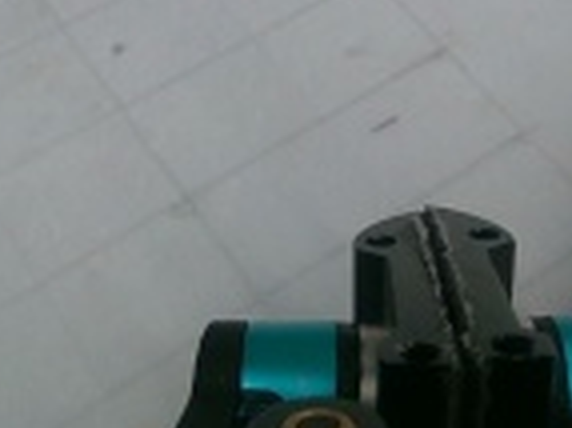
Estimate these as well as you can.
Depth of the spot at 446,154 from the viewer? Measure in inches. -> About 5.1 in from the camera.
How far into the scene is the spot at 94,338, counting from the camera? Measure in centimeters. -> Estimated at 11.7 cm.
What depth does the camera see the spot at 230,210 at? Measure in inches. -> Roughly 4.9 in.
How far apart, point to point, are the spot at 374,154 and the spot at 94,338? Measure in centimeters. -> Estimated: 4.8 cm.
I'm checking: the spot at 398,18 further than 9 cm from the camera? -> yes
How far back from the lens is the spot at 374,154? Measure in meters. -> It's 0.130 m away.
